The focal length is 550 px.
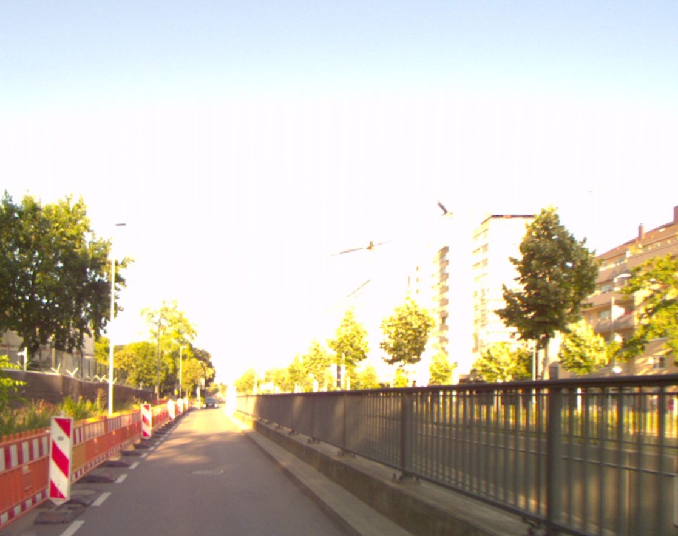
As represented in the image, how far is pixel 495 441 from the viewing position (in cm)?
418

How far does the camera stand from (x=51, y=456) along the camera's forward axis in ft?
19.1

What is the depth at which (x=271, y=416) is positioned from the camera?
1713 cm

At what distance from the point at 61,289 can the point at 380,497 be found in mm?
35822

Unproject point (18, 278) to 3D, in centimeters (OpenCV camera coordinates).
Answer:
(-2160, 15, 3447)

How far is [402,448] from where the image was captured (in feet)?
19.5

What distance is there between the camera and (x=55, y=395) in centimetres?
2135

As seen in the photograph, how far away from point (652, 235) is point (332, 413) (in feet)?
215

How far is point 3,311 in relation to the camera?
41.2 meters

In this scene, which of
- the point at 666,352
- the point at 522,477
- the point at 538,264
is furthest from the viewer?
the point at 666,352

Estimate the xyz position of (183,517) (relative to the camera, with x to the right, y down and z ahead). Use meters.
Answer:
(-2.04, 3.26, 6.67)

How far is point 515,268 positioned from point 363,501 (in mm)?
11062

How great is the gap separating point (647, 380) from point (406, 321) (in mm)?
43164

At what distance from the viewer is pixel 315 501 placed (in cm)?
721

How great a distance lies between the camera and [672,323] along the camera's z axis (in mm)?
49799

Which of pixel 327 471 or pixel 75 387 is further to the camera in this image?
pixel 75 387

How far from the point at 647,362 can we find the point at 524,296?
49.5m

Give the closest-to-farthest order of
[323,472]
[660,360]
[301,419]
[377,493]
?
1. [377,493]
2. [323,472]
3. [301,419]
4. [660,360]

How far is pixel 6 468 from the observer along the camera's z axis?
5.33m

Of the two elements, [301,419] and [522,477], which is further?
[301,419]

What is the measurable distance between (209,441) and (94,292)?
2455 cm

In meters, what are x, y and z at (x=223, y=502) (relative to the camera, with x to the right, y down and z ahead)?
(-1.66, 3.40, 7.56)
